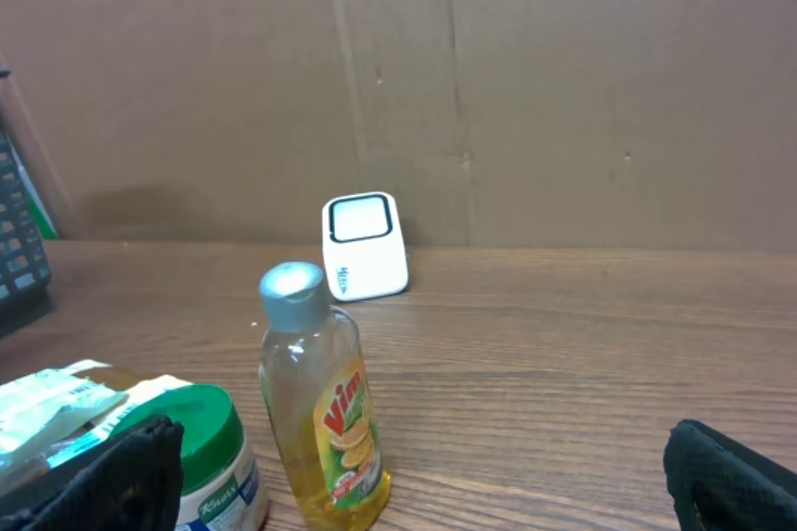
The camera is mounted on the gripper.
What would it take, sideways and vertically, for the arm to point at the green-lidded jar near column 223, row 503?
Left: 0.116 m; down: 0.155 m
What distance along the pointing axis separates the jaws from the green-lidded jar near column 223, row 503?
0.110 m
